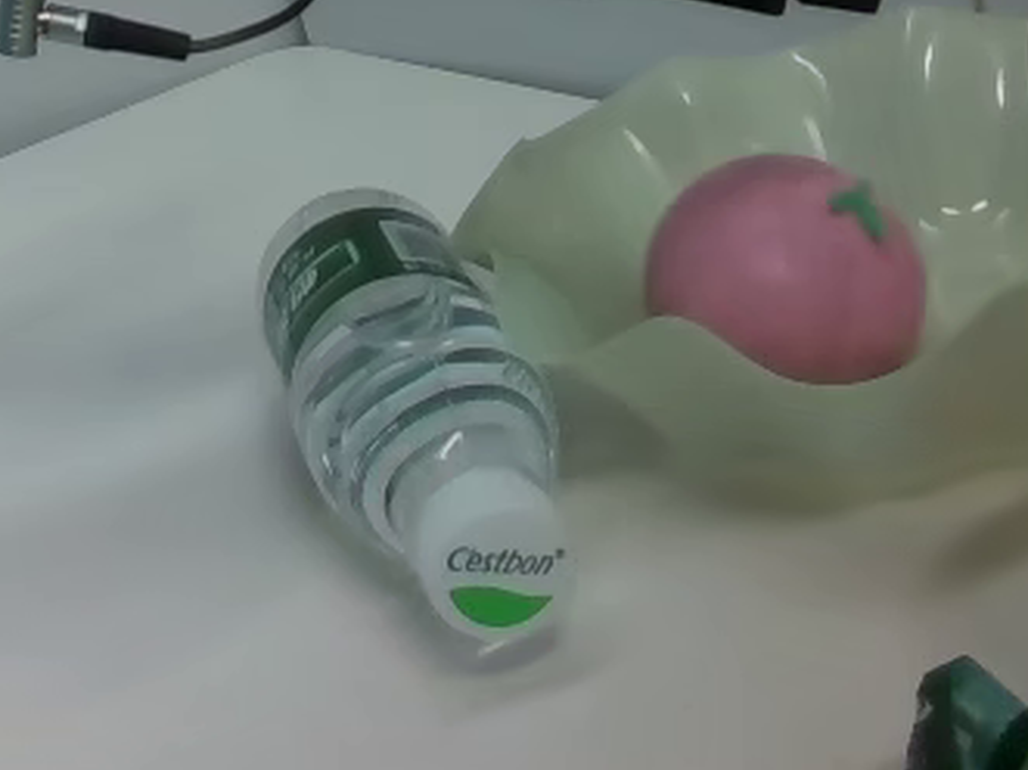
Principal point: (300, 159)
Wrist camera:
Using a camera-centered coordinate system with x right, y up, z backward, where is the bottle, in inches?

(1.0, -2.2, -16.1)

